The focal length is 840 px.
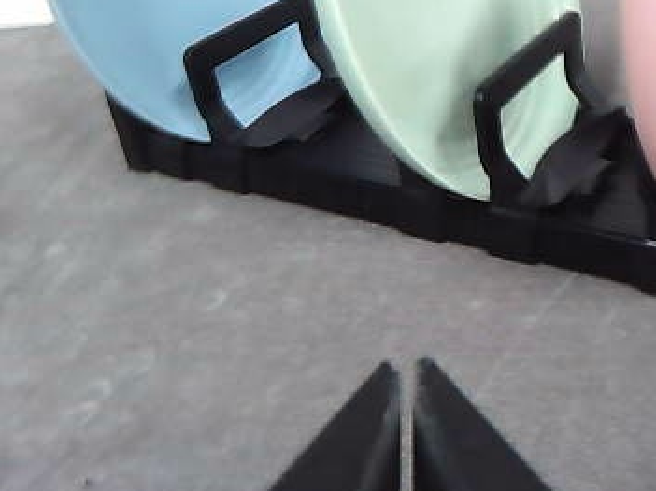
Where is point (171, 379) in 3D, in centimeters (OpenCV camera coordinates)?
(-6.1, 5.3, 34.4)

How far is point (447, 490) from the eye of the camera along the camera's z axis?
0.088 meters

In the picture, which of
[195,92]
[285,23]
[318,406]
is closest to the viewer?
[318,406]

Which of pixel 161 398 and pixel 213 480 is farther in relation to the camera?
pixel 161 398

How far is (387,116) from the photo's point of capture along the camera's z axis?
1.067 ft

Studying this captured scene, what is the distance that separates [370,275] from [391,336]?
0.147ft

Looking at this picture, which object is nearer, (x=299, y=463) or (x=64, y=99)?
(x=299, y=463)

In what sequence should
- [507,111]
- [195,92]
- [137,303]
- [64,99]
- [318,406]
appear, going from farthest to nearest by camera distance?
[64,99], [195,92], [507,111], [137,303], [318,406]

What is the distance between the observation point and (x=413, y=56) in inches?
14.96

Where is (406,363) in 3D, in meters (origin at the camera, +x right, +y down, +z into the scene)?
(0.030, 0.045, 0.328)

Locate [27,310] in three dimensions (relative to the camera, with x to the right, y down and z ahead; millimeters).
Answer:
(-136, 29, 402)

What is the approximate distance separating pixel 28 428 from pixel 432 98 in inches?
8.53

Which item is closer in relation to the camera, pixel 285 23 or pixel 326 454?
pixel 326 454

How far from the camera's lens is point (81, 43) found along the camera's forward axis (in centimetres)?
42.0

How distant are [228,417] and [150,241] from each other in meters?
0.144

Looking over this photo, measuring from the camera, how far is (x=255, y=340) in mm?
356

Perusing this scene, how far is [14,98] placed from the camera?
64.7 centimetres

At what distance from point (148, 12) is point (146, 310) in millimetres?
178

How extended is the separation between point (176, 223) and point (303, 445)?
0.181 m

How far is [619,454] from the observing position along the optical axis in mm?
273

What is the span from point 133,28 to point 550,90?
224 millimetres

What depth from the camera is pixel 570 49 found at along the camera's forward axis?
40.9cm

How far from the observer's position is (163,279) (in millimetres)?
406
